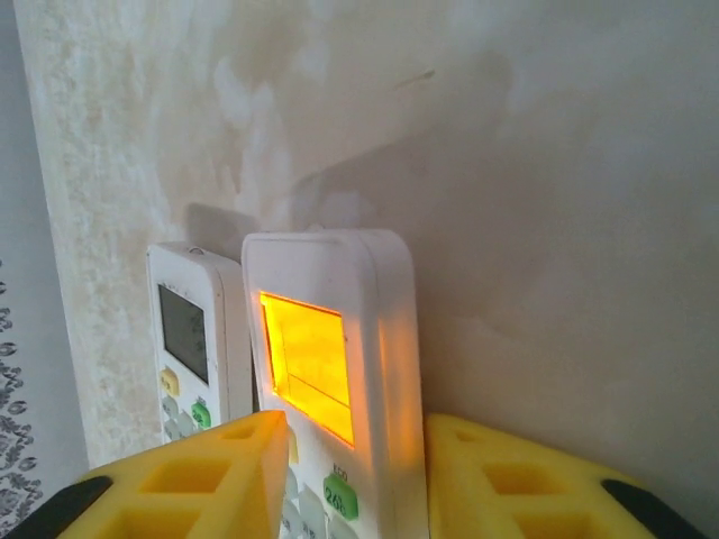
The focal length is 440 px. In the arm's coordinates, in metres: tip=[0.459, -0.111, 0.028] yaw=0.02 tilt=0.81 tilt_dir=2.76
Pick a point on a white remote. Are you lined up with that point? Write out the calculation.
White remote: at (337, 337)
Going straight down, the gripper lands at: (355, 434)
Gap right in the image ≈ 0.001 m
Gap up in the image ≈ 0.023 m
Image right, in the arm's axes = (cos(yaw), sin(yaw)) = (cos(0.02), sin(0.02)) = (1.000, 0.020)
Image up, in the arm's axes = (-sin(yaw), cos(yaw)) = (-0.020, 1.000)
Move = gap right * image right + gap up * image up = 0.001 * (1.000, 0.020) + 0.023 * (-0.020, 1.000) = (0.001, 0.023) m
New position = tip + move = (0.459, -0.111) + (0.001, 0.023) = (0.460, -0.088) m
Distance to move = sqrt(0.001^2 + 0.023^2) = 0.023 m
Lined up (within 0.02 m)? 0.023 >= 0.02, so no
